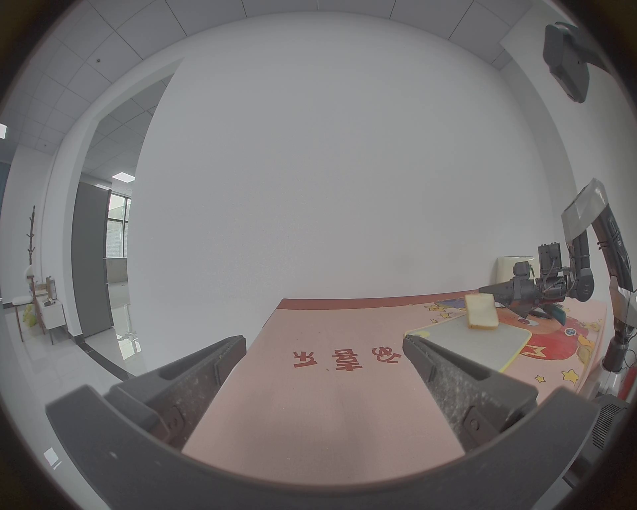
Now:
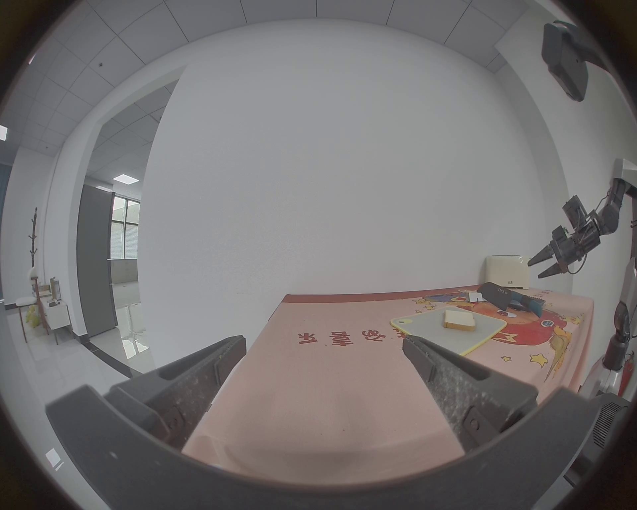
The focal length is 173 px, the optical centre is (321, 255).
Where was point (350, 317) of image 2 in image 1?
[355, 328]
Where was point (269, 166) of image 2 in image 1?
[265, 157]
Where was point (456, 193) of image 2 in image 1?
[467, 189]
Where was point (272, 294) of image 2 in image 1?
[269, 298]
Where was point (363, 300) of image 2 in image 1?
[369, 306]
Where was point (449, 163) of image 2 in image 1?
[459, 157]
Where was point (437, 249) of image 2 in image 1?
[448, 249]
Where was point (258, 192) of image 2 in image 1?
[253, 185]
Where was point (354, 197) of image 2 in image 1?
[359, 190]
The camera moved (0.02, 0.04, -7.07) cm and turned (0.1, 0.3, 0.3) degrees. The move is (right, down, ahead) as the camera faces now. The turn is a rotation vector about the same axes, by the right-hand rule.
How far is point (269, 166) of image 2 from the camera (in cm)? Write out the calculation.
Match in image 1: (265, 157)
Lens distortion: too large to triangulate
Depth ≈ 66.0 cm
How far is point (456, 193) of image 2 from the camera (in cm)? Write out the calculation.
Match in image 1: (467, 189)
Lens distortion: too large to triangulate
Depth ≈ 71.0 cm
